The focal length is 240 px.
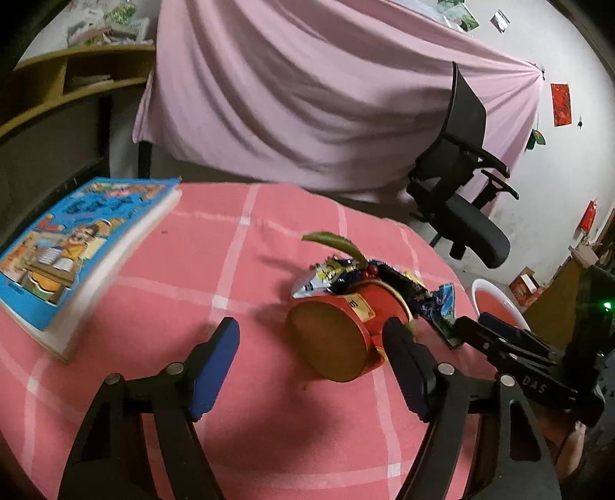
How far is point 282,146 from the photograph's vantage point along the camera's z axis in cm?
82.9

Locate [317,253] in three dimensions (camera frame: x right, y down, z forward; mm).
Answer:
(8, -5, 215)

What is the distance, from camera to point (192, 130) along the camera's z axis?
0.704 meters

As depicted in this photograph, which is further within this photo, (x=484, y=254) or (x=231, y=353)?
(x=484, y=254)

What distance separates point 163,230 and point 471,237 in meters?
0.708

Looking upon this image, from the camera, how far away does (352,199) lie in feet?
3.352

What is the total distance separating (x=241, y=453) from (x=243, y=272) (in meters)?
0.119

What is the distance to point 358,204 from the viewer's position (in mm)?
1114

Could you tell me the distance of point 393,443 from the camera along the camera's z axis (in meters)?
0.101

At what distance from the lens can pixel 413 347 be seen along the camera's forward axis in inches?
3.16

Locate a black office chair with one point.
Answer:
(461,192)

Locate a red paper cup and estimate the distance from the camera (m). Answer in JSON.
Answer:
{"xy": [338, 335], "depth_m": 0.104}

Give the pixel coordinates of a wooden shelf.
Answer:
[77, 73]

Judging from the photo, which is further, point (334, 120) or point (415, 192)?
point (334, 120)

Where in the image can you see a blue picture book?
[77,246]

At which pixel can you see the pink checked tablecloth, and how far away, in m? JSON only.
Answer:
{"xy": [185, 277], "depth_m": 0.145}

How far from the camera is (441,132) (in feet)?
1.802

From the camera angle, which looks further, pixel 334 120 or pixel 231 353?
pixel 334 120

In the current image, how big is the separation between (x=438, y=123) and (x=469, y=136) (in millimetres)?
158

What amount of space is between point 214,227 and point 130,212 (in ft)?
0.257

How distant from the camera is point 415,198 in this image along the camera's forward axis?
27.95 inches

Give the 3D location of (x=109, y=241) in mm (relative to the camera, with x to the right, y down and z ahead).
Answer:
(-139, -13, 121)
